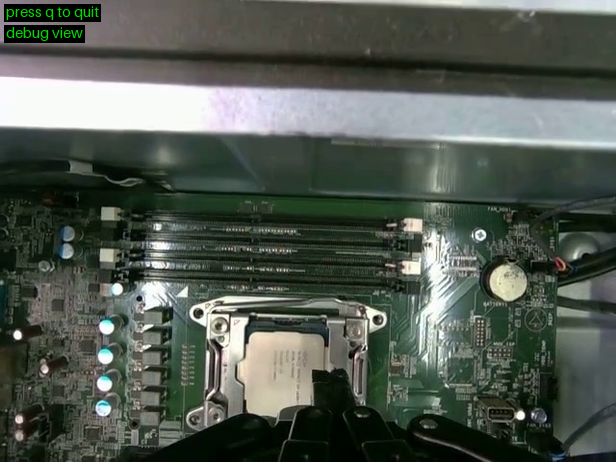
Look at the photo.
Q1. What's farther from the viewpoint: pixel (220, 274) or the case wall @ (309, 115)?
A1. pixel (220, 274)

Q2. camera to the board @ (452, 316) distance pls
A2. 20.1 centimeters

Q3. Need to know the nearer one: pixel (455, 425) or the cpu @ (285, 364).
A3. pixel (455, 425)

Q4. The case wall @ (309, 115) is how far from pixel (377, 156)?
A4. 6.1 centimeters

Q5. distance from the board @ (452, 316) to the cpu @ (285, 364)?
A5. 9.1 centimeters

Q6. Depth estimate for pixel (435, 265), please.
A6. 20.2 centimeters

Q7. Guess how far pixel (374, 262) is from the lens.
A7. 19.8 centimeters

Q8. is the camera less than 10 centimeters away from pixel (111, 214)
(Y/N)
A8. N

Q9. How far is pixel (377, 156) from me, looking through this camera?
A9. 11.0 centimeters

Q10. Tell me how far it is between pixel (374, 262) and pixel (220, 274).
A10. 8.0 centimeters

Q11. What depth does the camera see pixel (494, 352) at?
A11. 20.1 centimeters

